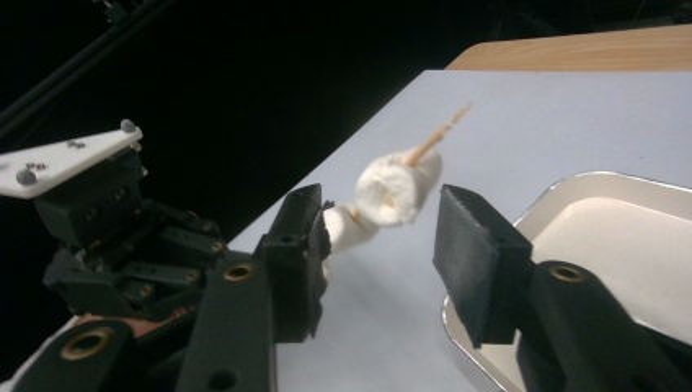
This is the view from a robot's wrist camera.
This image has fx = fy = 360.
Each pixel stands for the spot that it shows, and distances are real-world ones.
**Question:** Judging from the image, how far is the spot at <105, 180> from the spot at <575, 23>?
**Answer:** 150.1 cm

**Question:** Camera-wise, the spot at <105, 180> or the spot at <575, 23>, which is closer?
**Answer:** the spot at <105, 180>

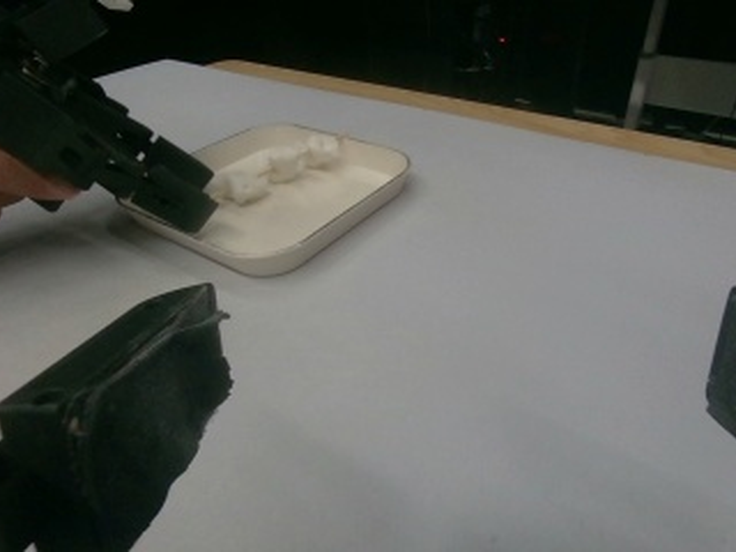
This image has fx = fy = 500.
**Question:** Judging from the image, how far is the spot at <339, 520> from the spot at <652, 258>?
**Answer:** 20.9 cm

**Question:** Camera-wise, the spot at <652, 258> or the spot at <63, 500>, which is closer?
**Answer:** the spot at <63, 500>

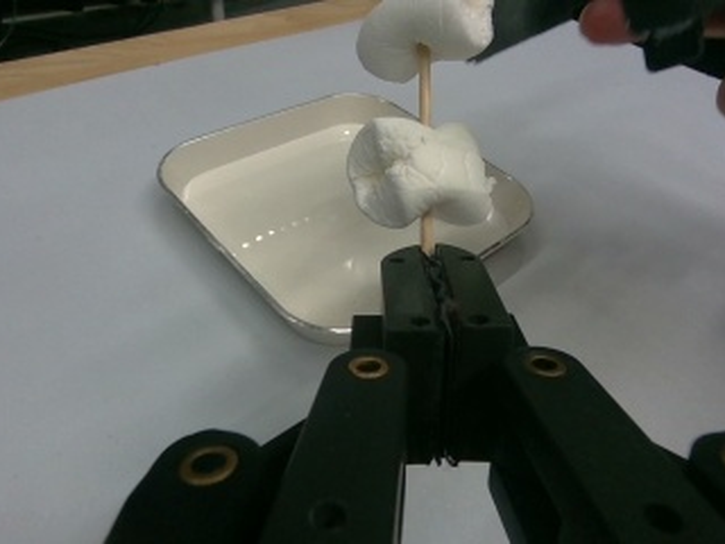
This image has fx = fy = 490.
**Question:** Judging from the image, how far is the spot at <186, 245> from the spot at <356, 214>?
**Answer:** 8.5 cm

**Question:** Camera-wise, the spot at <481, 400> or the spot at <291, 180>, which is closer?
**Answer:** the spot at <481, 400>

